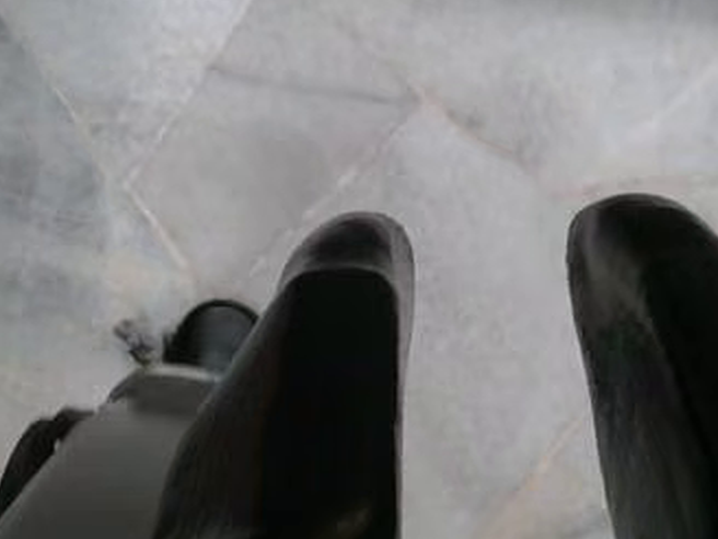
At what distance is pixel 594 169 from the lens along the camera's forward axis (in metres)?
0.620

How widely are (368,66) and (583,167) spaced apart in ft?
0.553

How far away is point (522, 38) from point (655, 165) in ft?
0.436

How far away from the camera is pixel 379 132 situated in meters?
0.609

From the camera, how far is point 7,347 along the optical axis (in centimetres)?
60.8

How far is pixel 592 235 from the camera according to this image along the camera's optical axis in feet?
0.302

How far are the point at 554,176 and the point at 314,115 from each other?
17.6 cm

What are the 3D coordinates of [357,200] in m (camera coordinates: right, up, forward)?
(0.000, 0.049, 0.611)

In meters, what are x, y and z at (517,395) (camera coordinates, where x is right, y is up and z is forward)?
(0.114, -0.089, 0.628)

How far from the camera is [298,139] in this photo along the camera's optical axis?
0.606 m

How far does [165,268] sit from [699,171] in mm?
387

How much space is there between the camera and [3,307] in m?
0.605

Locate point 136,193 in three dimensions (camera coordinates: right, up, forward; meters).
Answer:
(-0.152, 0.053, 0.603)

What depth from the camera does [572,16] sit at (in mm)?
609

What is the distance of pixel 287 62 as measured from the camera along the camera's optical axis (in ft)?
1.971

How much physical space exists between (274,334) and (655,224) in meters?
0.038

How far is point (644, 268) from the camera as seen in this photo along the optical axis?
7.8 cm

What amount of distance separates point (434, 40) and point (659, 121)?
0.173 meters
